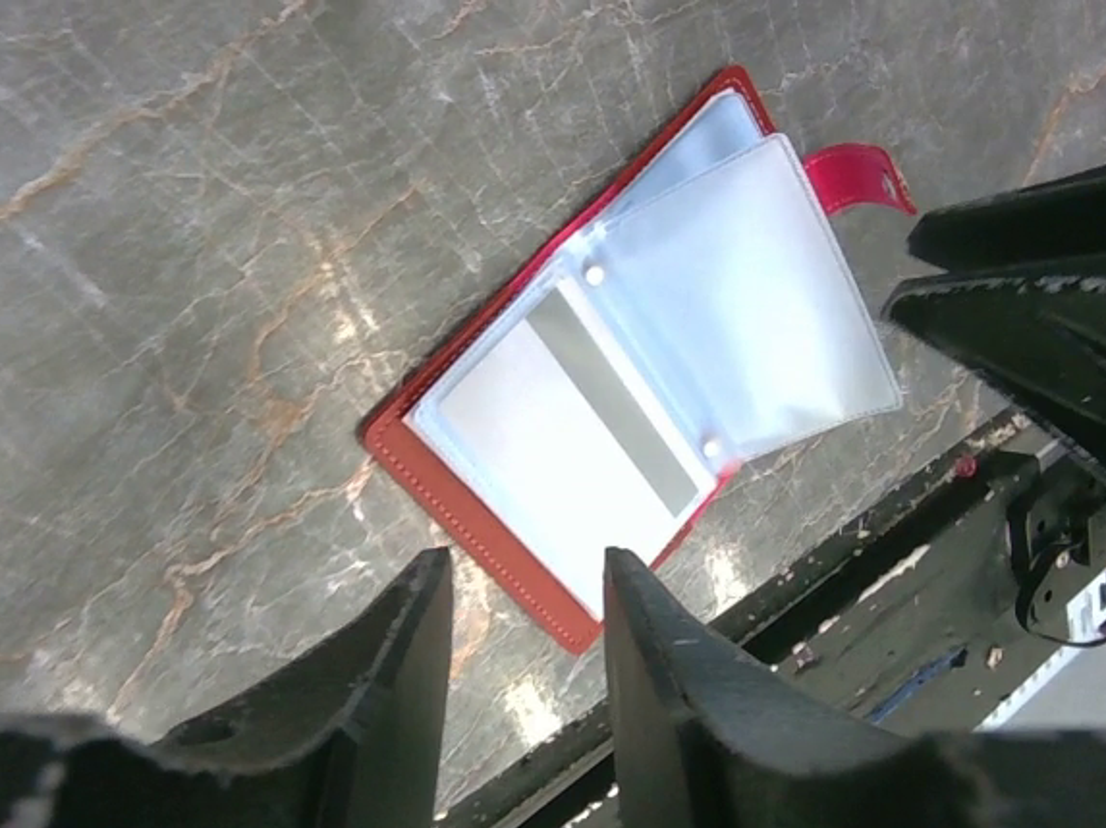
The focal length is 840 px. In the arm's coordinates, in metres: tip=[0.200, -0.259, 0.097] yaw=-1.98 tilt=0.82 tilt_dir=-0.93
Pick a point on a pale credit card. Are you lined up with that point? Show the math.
Pale credit card: pixel (566, 415)
Where the gripper would land if it went straight down: (375, 481)
Gap right in the image ≈ 0.057 m
Gap up in the image ≈ 0.014 m
Image right, in the arm's axes = (cos(yaw), sin(yaw)) = (cos(-1.98), sin(-1.98)) = (-0.398, -0.917)
Image up, in the arm's axes = (-sin(yaw), cos(yaw)) = (0.917, -0.398)
Move = gap right · image right + gap up · image up = 0.057 · (-0.398, -0.917) + 0.014 · (0.917, -0.398) = (-0.010, -0.058) m
New position = tip + move = (0.200, -0.259) + (-0.010, -0.058) = (0.190, -0.317) m
Length of the move = √((-0.010)² + (-0.058)²) = 0.059 m
Lined up (within 0.02 m)? 0.059 ≥ 0.02, so no
